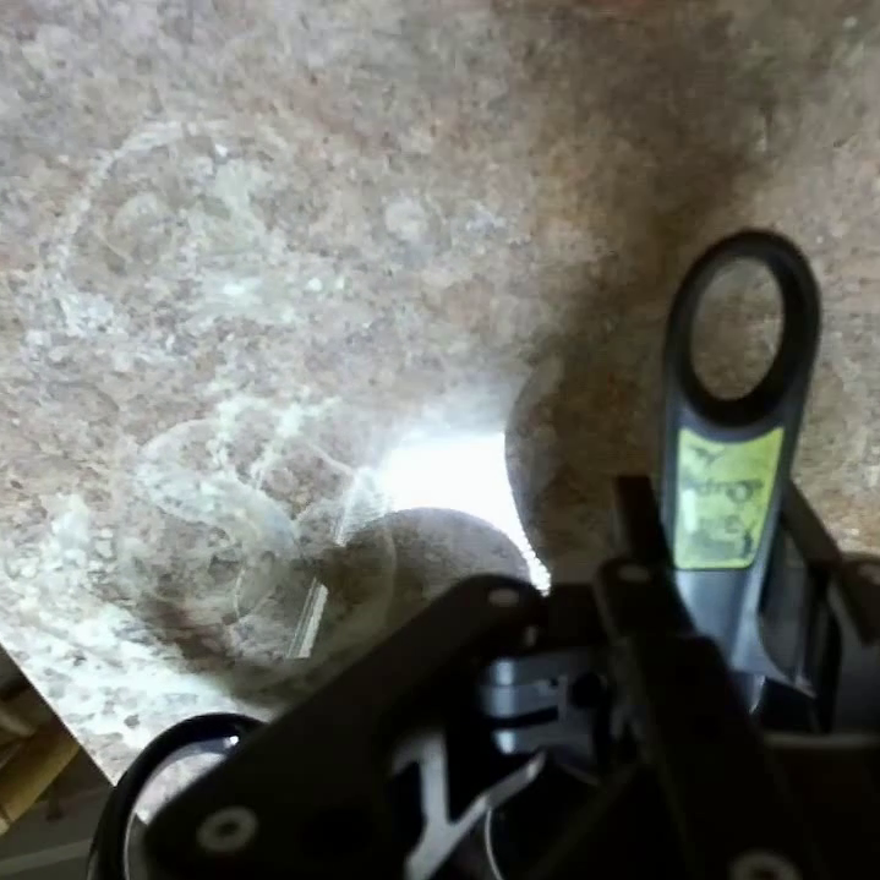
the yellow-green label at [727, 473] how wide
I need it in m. About 0.015m, judging by the image.
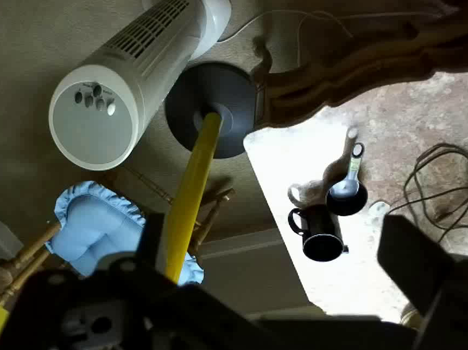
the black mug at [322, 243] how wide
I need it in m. About 0.082m, judging by the image.
